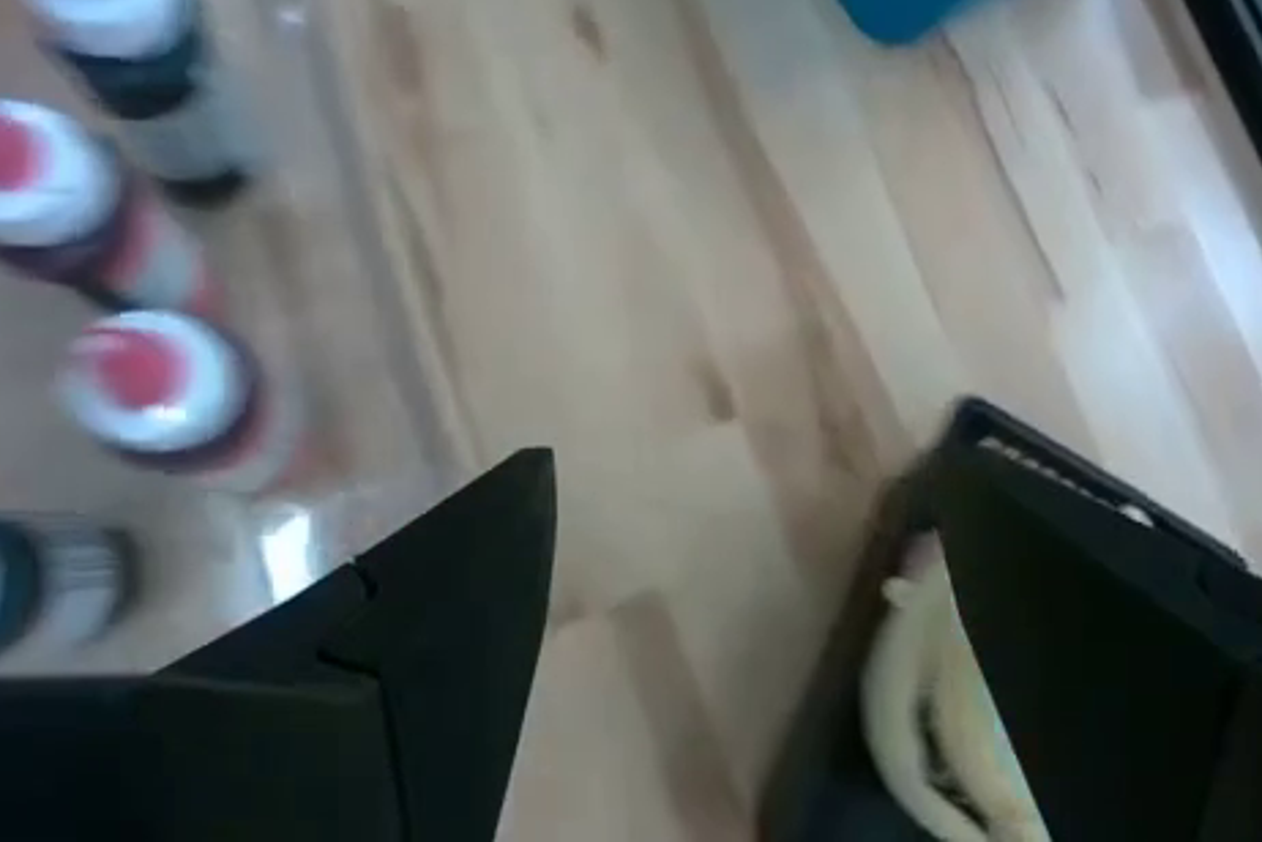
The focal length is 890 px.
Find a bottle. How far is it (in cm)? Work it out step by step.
Position in the image: (28, 184)
Endpoints: (17, 268), (100, 143)
Size in the image = √((100 − 17)² + (268 − 143)²) = 150 px
Real size ≈ 3.2 cm
Depth = focal length × real size / size in the image = 890 × 3.2 / 150 = 19.0 cm
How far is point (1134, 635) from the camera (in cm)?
6.8
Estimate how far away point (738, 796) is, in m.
0.275
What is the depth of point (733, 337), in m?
0.313
